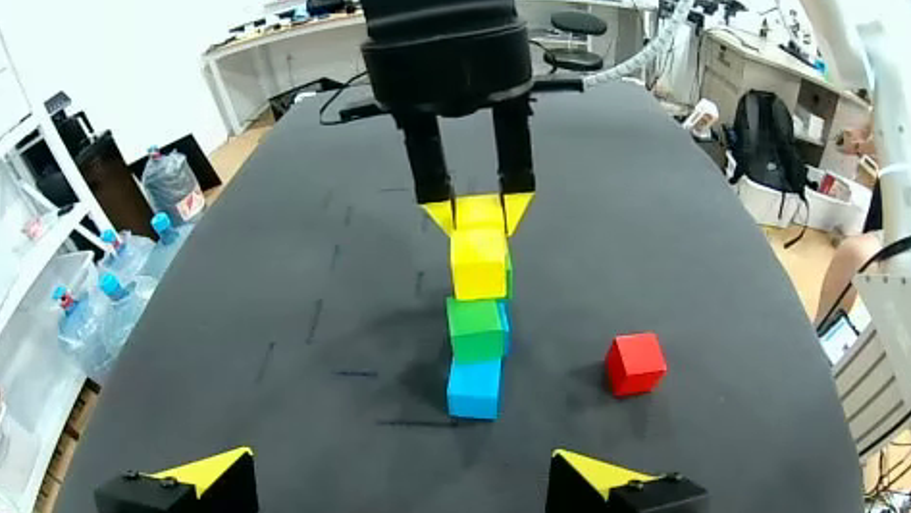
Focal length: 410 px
- With the photo rotated by one half turn, is the small red plastic cube at x=636, y=365 to the left or right of the green cube at x=478, y=323?
= left
- Would choosing the small red plastic cube at x=636, y=365 be an error if the request was for whichever of the small red plastic cube at x=636, y=365 and the blue cube at x=472, y=394 is further left in the image?
= yes
